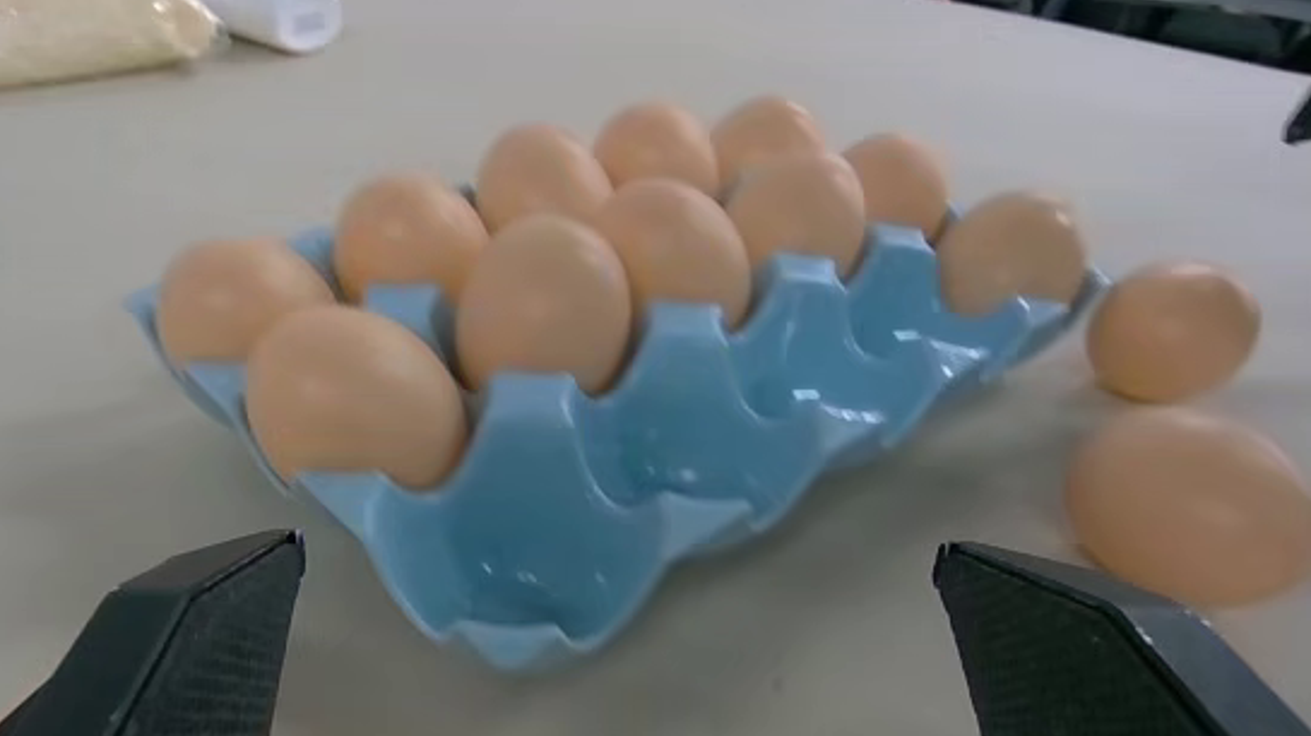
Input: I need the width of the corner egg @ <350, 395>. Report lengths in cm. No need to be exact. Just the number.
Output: 4
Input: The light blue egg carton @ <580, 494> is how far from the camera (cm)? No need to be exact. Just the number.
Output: 18
